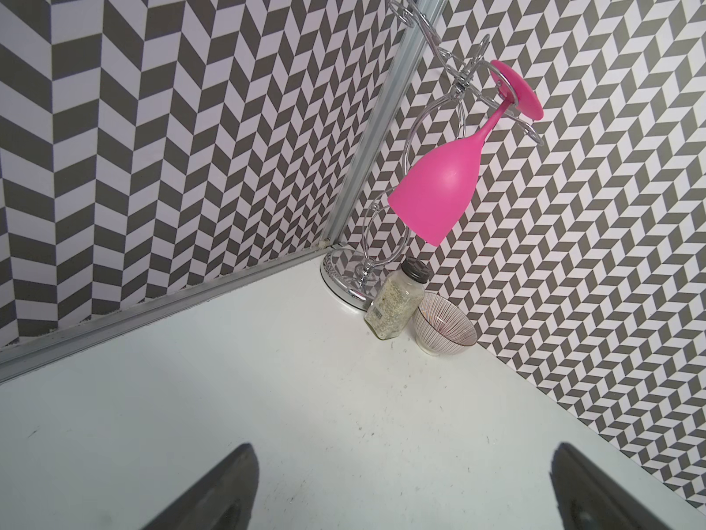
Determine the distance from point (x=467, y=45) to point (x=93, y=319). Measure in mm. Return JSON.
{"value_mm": 607}

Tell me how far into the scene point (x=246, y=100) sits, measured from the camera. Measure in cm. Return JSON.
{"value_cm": 35.3}

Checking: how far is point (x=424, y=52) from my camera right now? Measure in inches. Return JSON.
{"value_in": 20.7}

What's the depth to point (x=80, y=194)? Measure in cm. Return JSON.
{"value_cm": 28.3}

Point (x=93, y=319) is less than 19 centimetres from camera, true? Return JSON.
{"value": false}

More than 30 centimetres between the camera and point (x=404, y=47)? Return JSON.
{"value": true}

